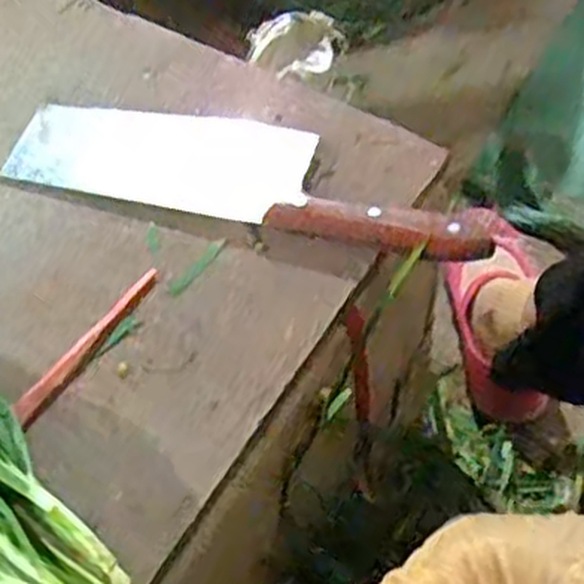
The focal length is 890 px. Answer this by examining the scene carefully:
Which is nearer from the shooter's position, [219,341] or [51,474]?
[51,474]

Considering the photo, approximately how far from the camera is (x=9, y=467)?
373 mm

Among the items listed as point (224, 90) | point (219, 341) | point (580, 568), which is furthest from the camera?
point (224, 90)

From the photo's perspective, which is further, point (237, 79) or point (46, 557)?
point (237, 79)

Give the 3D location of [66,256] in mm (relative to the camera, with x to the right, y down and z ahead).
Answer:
(-125, -19, 490)

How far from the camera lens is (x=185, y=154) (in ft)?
1.73

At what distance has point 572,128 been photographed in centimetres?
104.5

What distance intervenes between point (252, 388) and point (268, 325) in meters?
0.04

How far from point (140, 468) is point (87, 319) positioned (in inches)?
3.68

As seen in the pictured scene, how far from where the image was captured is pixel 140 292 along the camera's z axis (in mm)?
475

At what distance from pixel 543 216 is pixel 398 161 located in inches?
18.77

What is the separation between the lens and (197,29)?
1136 mm

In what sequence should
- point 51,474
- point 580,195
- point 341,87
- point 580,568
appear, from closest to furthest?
1. point 580,568
2. point 51,474
3. point 580,195
4. point 341,87

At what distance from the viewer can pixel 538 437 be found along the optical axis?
2.631 ft

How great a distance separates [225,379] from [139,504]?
76 millimetres

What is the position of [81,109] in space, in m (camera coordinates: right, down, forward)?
(-0.132, -0.114, 0.549)

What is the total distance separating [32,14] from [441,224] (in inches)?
13.23

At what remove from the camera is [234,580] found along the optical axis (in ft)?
1.63

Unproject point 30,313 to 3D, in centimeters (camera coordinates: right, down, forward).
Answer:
(-13.9, 1.2, 46.9)

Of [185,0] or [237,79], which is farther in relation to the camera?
[185,0]

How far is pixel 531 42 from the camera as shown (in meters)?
1.14

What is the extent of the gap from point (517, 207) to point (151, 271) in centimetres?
58.9

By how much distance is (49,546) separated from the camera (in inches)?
14.26
